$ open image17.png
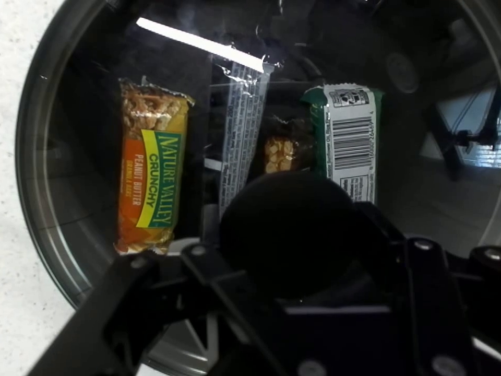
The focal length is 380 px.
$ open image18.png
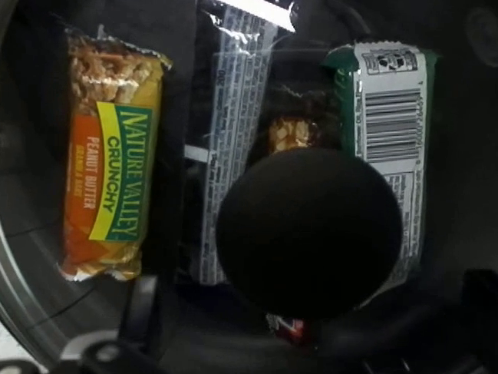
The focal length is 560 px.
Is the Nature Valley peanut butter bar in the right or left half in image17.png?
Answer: left
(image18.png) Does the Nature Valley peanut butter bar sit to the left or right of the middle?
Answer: left
